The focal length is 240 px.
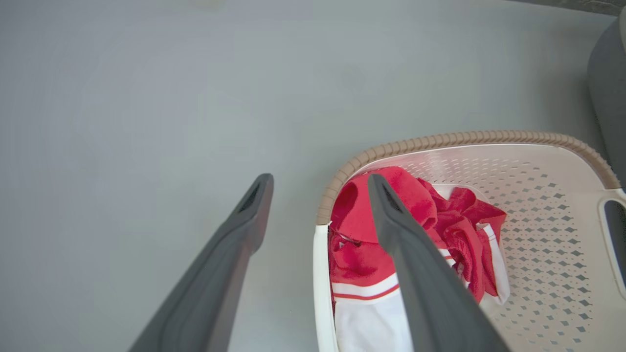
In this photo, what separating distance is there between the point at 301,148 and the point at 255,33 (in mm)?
155

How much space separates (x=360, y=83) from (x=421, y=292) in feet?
0.894

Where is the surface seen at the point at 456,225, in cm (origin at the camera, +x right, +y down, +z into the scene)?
(13.8, 5.5, 22.8)

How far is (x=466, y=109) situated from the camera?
0.305 m

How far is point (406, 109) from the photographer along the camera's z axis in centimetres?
29.7

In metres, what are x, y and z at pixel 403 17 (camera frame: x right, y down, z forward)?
(0.121, -0.201, 0.315)

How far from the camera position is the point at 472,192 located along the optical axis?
0.265 meters

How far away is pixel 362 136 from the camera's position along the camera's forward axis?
0.942 ft

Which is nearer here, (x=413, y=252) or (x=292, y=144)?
(x=413, y=252)

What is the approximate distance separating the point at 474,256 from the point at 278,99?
261 millimetres

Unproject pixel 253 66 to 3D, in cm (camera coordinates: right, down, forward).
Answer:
(-7.0, -12.2, 28.7)

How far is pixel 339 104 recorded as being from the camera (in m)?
0.291

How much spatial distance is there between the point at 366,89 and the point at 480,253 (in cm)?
21.5

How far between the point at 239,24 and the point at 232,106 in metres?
0.106

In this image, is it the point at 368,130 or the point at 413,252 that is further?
the point at 368,130

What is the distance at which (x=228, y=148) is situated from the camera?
10.66 inches

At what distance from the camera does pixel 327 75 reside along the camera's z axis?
294 millimetres

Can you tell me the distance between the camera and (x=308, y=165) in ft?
0.915

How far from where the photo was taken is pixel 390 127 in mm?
292

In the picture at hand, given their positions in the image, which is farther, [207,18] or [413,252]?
[207,18]

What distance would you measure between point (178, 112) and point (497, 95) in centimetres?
40.3
